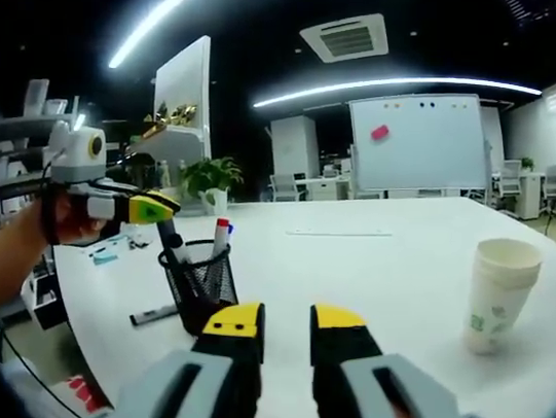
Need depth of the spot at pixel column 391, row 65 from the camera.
273.5 centimeters
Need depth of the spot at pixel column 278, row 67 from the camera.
299.9 centimeters
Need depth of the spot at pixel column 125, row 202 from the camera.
17.5 centimeters
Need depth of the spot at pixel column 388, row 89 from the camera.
385.0 centimeters
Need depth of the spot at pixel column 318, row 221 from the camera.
72.0 centimeters
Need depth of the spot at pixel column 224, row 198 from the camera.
115.3 centimeters
